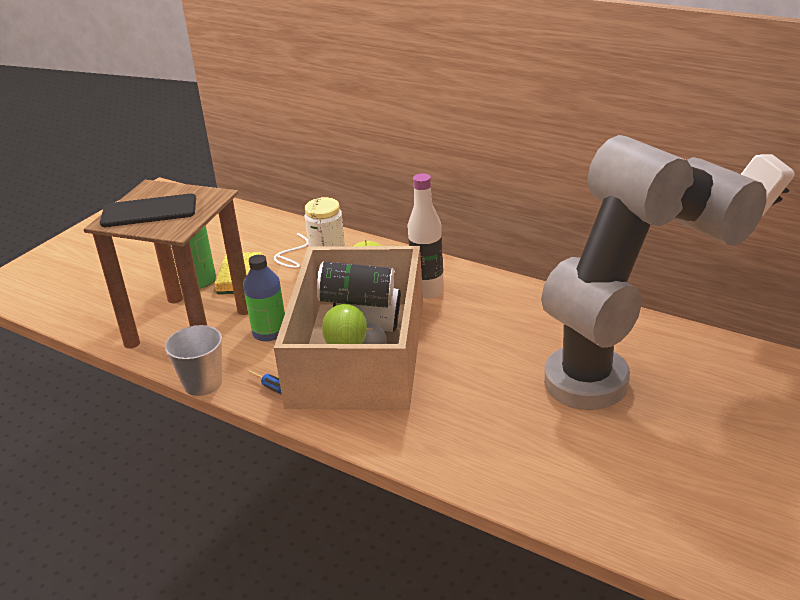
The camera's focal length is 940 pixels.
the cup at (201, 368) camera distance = 1.49 m
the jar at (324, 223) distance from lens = 1.77 m
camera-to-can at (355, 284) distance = 1.51 m
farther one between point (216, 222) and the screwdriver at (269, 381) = point (216, 222)
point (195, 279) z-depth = 1.52 m
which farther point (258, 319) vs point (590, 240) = point (258, 319)
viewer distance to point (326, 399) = 1.47 m
